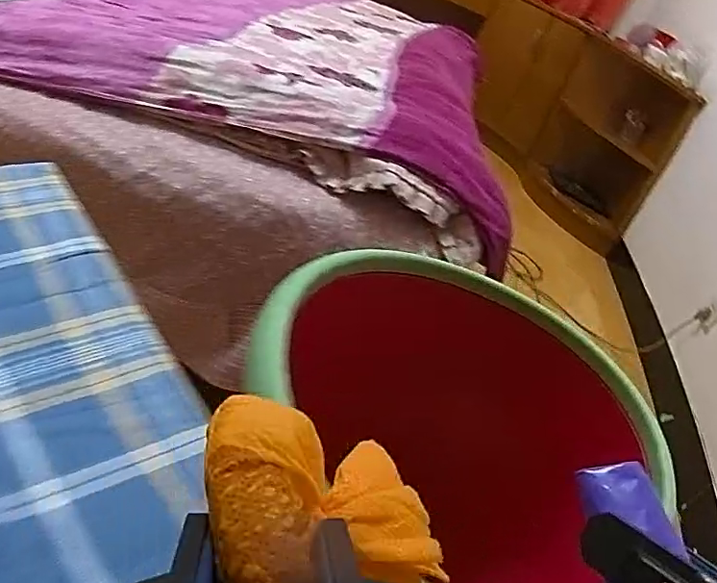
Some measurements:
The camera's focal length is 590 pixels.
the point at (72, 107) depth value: 68 centimetres
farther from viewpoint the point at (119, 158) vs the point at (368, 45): the point at (368, 45)
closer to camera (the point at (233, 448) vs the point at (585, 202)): the point at (233, 448)
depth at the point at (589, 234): 236 centimetres
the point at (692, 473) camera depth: 129 centimetres
